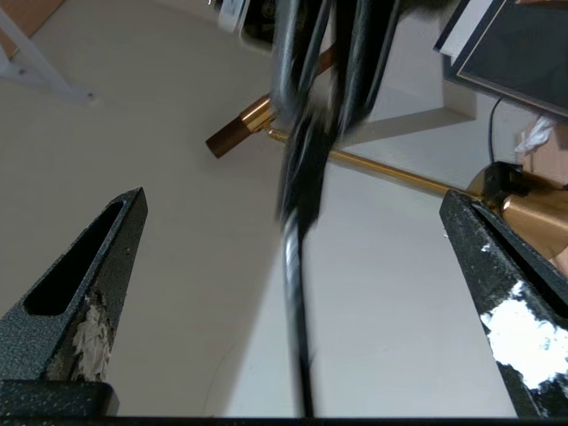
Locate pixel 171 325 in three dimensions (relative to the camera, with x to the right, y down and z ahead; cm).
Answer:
(-14.1, 14.0, 46.5)

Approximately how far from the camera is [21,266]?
458 millimetres

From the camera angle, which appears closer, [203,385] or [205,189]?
[203,385]

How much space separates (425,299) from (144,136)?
0.48 meters

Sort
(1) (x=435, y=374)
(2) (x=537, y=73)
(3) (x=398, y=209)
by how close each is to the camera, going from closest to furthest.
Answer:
1. (2) (x=537, y=73)
2. (1) (x=435, y=374)
3. (3) (x=398, y=209)

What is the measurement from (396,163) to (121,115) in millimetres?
458

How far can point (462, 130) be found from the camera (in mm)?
725

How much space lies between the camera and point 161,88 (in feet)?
2.06

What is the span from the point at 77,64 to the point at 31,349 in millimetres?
691

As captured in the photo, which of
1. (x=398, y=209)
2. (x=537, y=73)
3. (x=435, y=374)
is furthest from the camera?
(x=398, y=209)

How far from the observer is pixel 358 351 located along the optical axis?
49.7 centimetres

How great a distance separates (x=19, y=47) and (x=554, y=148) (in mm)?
834

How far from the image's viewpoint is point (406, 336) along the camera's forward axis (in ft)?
1.70

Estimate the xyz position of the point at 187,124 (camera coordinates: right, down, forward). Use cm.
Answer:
(-15.8, -14.3, 60.8)

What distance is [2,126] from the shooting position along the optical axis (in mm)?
539

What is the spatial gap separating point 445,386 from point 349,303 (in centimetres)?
15.7

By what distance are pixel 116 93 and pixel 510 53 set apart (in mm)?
546

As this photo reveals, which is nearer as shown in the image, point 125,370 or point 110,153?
point 125,370

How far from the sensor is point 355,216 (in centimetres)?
59.4

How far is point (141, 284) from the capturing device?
482 mm

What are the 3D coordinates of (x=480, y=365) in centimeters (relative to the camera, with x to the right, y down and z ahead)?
(26.0, 20.4, 52.2)

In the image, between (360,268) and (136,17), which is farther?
(136,17)

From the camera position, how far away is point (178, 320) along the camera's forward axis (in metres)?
0.47
